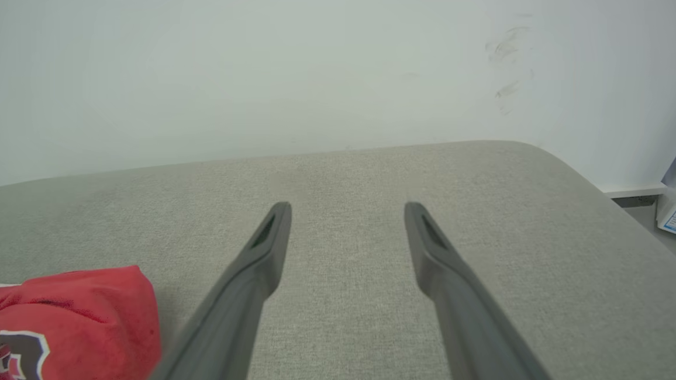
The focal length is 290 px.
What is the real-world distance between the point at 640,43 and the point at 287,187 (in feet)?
2.532

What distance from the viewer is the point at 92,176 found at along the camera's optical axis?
0.508 m

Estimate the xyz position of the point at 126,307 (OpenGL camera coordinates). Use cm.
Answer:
(-15.0, -8.3, -20.1)

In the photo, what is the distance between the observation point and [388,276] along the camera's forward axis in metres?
0.262

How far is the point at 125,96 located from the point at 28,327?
2.021 ft

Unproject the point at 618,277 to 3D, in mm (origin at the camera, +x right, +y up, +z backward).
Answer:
(255, -80, -244)

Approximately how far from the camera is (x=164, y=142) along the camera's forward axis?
2.277 ft

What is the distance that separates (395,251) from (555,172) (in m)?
0.286

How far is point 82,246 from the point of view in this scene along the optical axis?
33.2cm

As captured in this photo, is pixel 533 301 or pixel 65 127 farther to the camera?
pixel 65 127

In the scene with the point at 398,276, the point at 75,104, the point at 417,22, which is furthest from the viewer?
the point at 75,104

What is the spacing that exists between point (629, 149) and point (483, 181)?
634 millimetres

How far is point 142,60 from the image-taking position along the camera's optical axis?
58.9 cm

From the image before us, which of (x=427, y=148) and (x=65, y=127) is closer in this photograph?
(x=427, y=148)

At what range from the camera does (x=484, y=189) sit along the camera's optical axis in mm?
361

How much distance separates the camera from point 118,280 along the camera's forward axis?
21.4 cm

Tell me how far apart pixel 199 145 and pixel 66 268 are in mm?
438

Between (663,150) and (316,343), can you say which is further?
(663,150)

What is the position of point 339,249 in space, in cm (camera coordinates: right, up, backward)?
(0.2, -6.0, -29.1)

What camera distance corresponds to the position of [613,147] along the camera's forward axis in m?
0.685

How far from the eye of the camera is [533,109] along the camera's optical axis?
63.4cm

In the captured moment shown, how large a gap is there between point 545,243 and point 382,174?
0.206 metres

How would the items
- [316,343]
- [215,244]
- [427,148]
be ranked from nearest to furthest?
1. [316,343]
2. [215,244]
3. [427,148]
